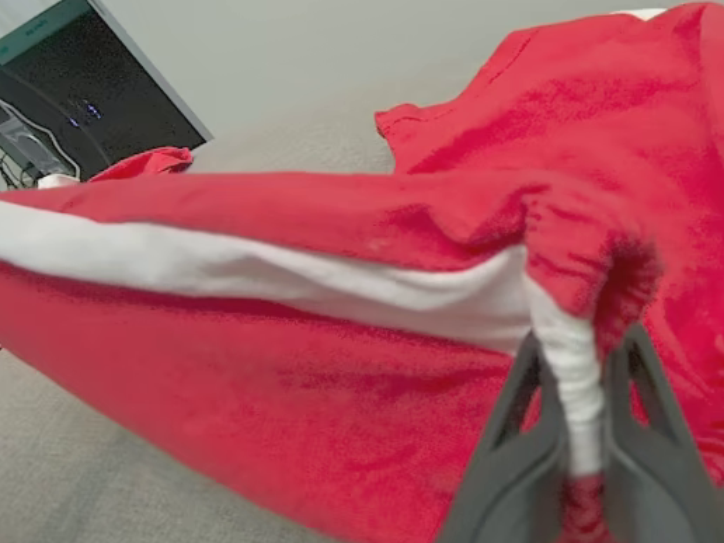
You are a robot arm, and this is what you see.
From where this photo was taken, how far away is the spot at (82, 463)?
Options: 34 centimeters | 17 centimeters | 8 centimeters
Answer: 34 centimeters
Is the separation between the spot at (58, 411) and the camera under 80 centimeters?
Options: Yes | No
Answer: Yes
Can you tell how far the spot at (351, 143) is from the camera?
Options: 46 centimeters | 93 centimeters
Answer: 46 centimeters
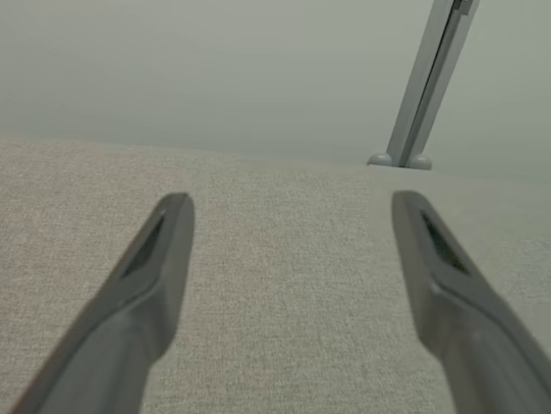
From where this photo was taken, how far away is the spot at (326, 61)?
Options: 69 centimeters | 22 centimeters | 39 centimeters | 122 centimeters
Answer: 69 centimeters
Is the separation between the spot at (499, 144) and the camera under 40 centimeters?
Options: No | Yes
Answer: No
Can you tell how far the spot at (326, 38) is from the camera?
Options: 67 centimeters | 141 centimeters
Answer: 67 centimeters
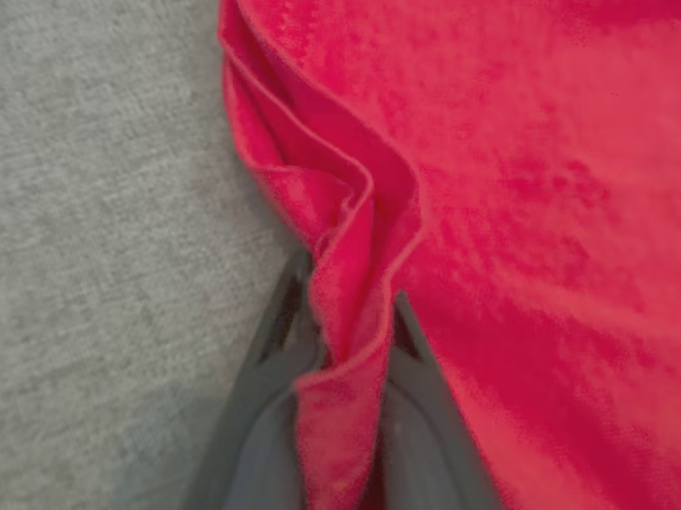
From where this photo was taken, how far away is the spot at (272, 373)?
Options: 4 centimeters | 8 centimeters
Answer: 8 centimeters
Is the separation between the spot at (524, 71) and the camera under 24 centimeters?
Options: Yes | No
Answer: Yes
Can you tell how far the spot at (618, 72) is from the camera?
Options: 23 centimeters | 12 centimeters
Answer: 12 centimeters
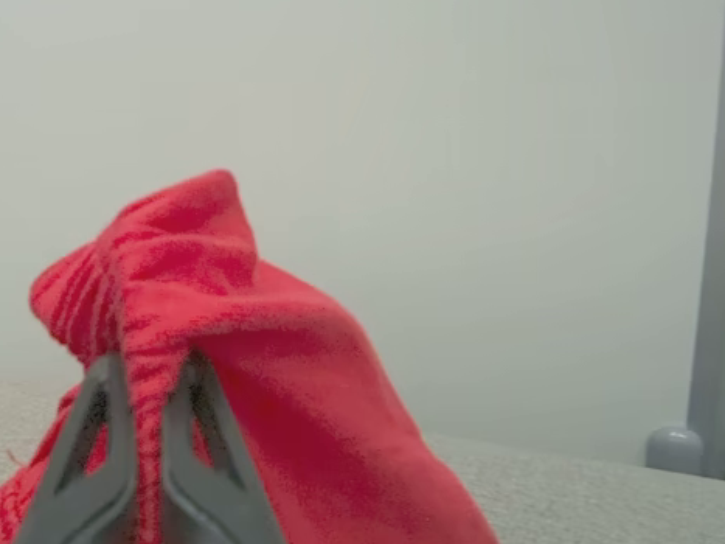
From where this photo was taken, how far away is the spot at (565, 488)?
Options: 40 centimeters | 70 centimeters | 24 centimeters | 120 centimeters
Answer: 40 centimeters
Is the separation between the spot at (531, 69) and the camera under 90 centimeters?
Options: No | Yes
Answer: Yes
Can you tell how far the spot at (320, 193) is from the camera?
Options: 73 centimeters | 109 centimeters | 32 centimeters | 48 centimeters
Answer: 73 centimeters
